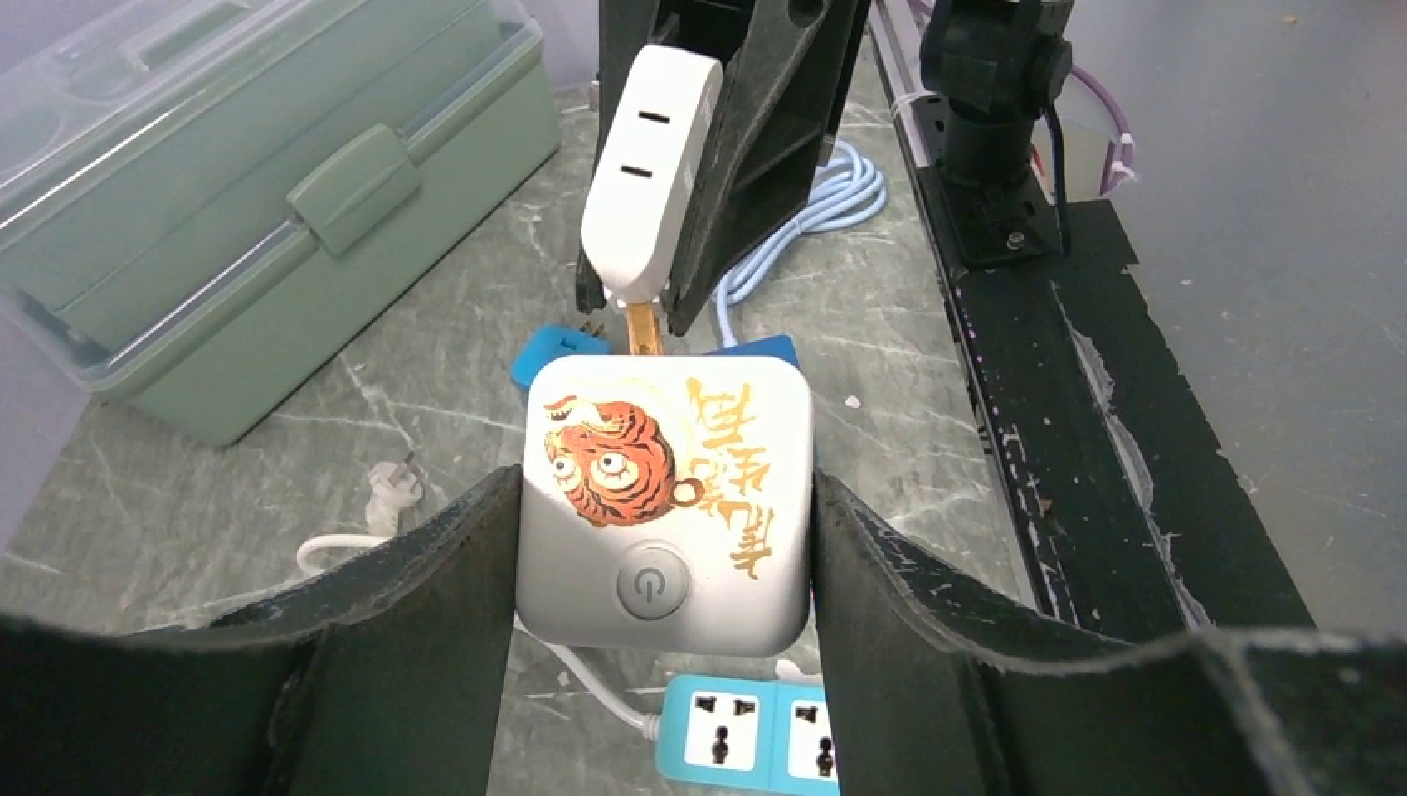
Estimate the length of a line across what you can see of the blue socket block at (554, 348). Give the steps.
True span ~ 6.2 cm
Opposite edges: (509, 369), (588, 334)
Span in the image = sqrt((588 - 509)**2 + (369 - 334)**2) = 86 px
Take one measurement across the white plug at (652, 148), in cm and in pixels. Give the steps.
True span ~ 5.6 cm
Opposite edges: (610, 298), (680, 51)
Span in the image = sqrt((680 - 610)**2 + (298 - 51)**2) = 257 px
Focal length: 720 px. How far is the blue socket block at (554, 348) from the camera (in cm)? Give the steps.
Depth = focal length * true span / span in the image = 720 * 6.2 / 86 = 51.9 cm
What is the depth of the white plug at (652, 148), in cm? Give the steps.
Depth = focal length * true span / span in the image = 720 * 5.6 / 257 = 15.7 cm
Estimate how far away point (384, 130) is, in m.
0.51
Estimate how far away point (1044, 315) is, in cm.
47.7
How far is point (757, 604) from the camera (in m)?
0.13
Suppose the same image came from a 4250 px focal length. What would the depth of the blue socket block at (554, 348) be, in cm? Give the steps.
Depth = focal length * true span / span in the image = 4250 * 6.2 / 86 = 306.4 cm
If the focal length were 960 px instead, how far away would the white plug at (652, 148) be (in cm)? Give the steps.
Depth = focal length * true span / span in the image = 960 * 5.6 / 257 = 20.9 cm
